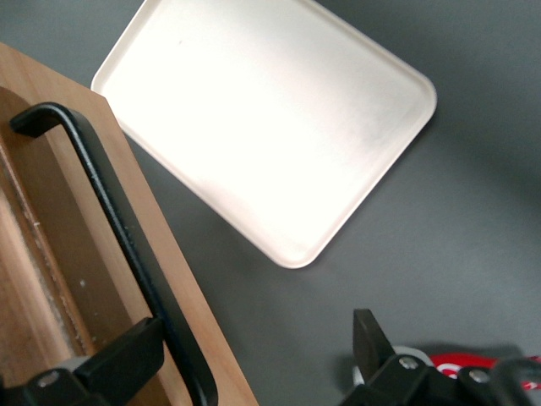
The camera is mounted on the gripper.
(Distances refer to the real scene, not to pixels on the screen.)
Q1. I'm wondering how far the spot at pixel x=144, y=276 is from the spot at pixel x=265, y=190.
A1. 10.7 inches.

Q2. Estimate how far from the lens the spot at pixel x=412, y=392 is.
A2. 3.3 inches.

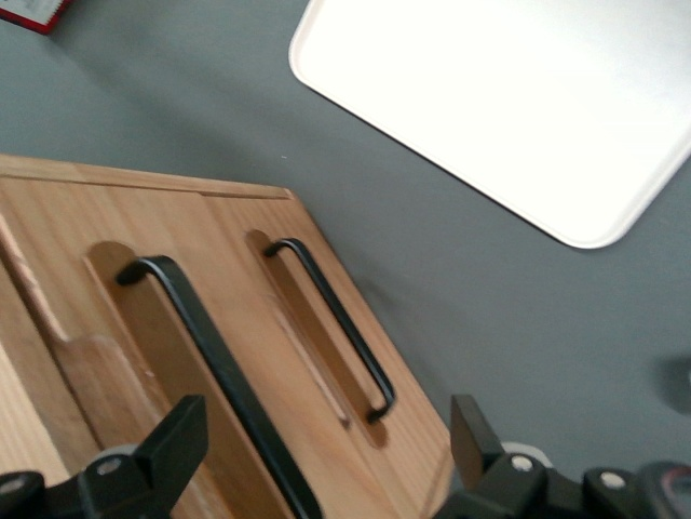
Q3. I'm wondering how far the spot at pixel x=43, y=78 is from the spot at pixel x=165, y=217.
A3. 20.6 inches.

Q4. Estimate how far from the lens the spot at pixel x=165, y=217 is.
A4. 11.1 inches.

